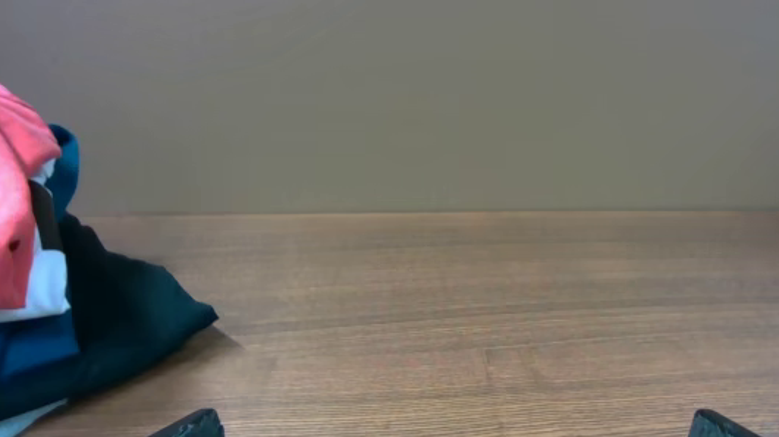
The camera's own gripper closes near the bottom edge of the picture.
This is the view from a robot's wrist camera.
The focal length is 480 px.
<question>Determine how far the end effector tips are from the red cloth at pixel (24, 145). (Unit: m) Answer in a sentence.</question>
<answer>Distance is 0.342 m.</answer>
